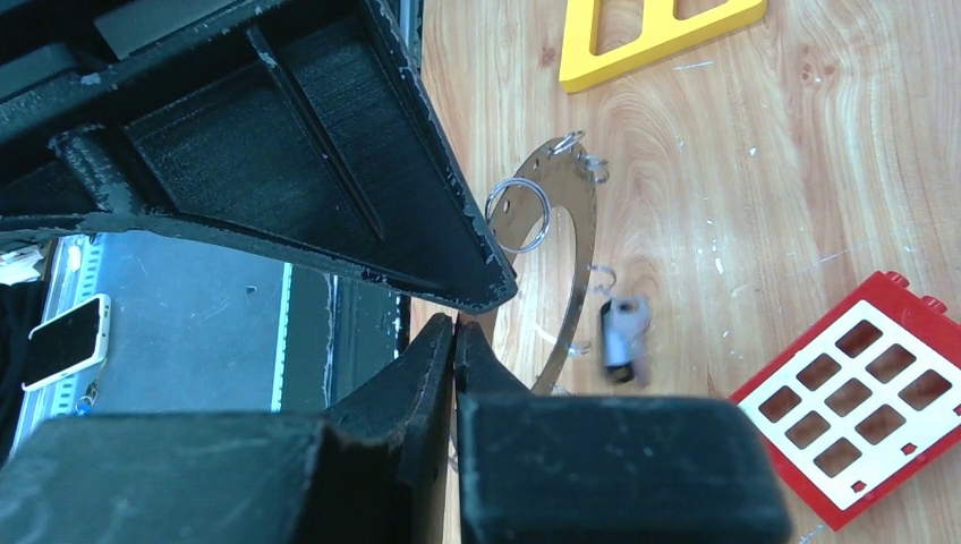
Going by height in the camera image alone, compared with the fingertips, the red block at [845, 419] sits lower.
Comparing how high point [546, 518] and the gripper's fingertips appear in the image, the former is lower.
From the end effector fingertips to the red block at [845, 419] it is 18.0 cm.
